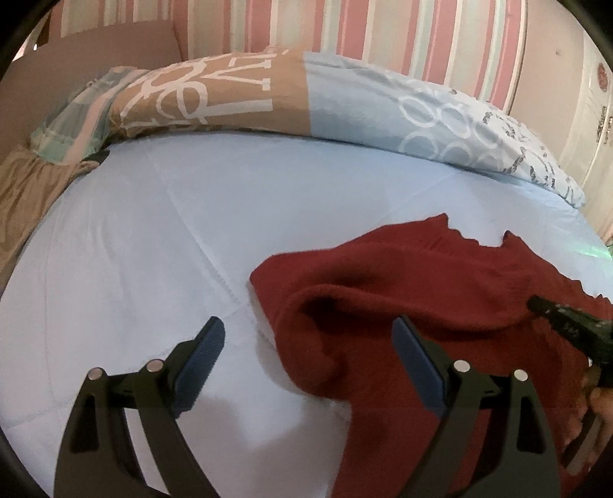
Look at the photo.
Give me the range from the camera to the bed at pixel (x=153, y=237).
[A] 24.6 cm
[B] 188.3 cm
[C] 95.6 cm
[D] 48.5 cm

[A]

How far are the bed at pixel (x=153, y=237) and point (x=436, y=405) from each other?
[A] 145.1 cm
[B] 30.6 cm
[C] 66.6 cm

[B]

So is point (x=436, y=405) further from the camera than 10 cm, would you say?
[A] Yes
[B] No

[B]

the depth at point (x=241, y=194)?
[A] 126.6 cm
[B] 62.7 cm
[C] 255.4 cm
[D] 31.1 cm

[D]

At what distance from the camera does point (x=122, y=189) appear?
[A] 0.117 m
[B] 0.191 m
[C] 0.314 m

[C]

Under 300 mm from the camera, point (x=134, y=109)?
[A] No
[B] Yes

[A]

